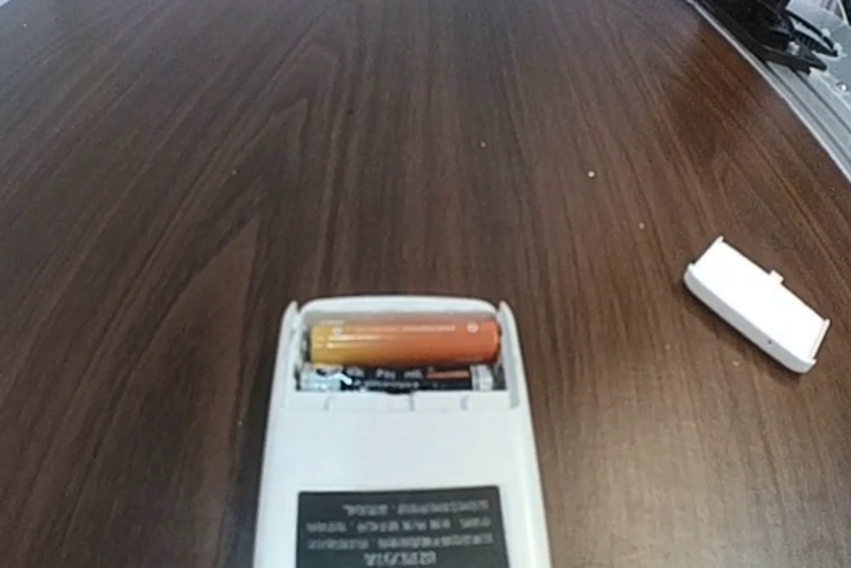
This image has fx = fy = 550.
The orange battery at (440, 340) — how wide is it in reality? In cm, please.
roughly 1.0 centimetres
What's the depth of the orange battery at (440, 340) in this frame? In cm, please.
I'd estimate 12.0 centimetres.
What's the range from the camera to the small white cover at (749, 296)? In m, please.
The small white cover at (749, 296) sits about 0.148 metres away.
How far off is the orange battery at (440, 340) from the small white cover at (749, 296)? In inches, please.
Just about 4.2 inches.
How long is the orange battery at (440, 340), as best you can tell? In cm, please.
close to 4.2 centimetres
